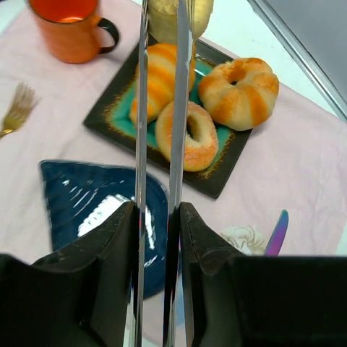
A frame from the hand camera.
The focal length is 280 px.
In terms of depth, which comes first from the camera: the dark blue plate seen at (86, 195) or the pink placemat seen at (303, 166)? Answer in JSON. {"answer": "dark blue plate"}
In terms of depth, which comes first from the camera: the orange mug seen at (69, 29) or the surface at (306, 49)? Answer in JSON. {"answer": "orange mug seen at (69, 29)"}
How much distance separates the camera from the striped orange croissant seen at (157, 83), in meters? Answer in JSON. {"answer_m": 0.371}
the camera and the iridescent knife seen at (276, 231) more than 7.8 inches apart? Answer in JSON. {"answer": true}
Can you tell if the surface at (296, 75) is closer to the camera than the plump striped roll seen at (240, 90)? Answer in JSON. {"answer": false}
